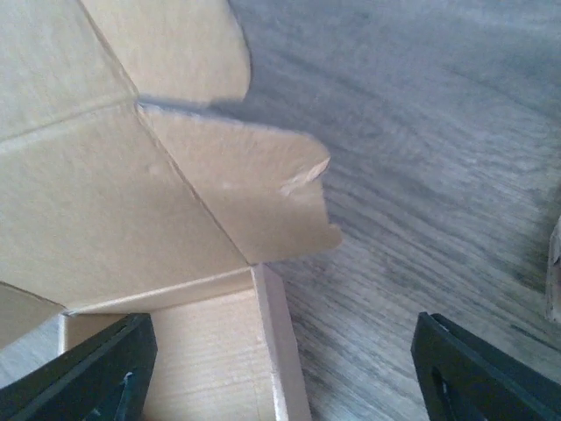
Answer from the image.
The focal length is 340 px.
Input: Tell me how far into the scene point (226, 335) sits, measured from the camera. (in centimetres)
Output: around 21.9 centimetres
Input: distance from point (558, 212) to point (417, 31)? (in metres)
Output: around 0.161 metres
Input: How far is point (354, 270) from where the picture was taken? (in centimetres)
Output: around 21.6 centimetres
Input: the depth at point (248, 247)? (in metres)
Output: around 0.148 metres
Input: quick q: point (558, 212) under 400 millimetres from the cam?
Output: yep
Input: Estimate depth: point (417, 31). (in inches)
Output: around 10.2 inches
